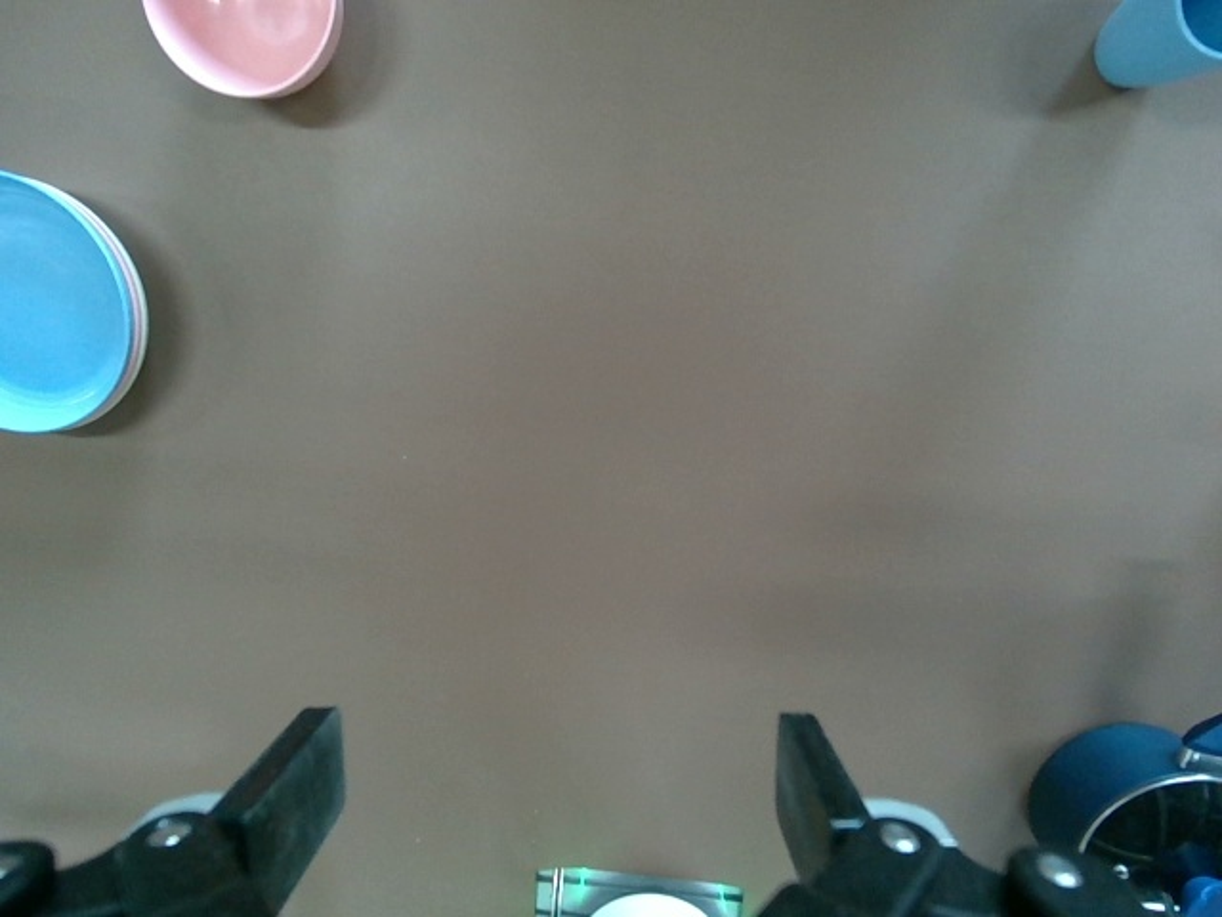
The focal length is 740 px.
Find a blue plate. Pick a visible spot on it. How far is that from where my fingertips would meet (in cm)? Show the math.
Where the fingertips would meet: at (567, 730), depth ≈ 16.4 cm
Blue plate: at (60, 302), depth ≈ 59.4 cm
Ahead = object depth - fingertip depth = 59.4 - 16.4 = 43.0 cm
Right of the fingertips ≈ -44.1 cm
Down from the fingertips ≈ -18.9 cm
Straight-line distance = sqrt(ahead^2 + right^2 + down^2) = sqrt(43.0^2 + (-44.1)^2 + (-18.9)^2) = 64.4 cm
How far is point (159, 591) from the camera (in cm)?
65.7
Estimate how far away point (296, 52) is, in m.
0.543
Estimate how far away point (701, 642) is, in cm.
64.2
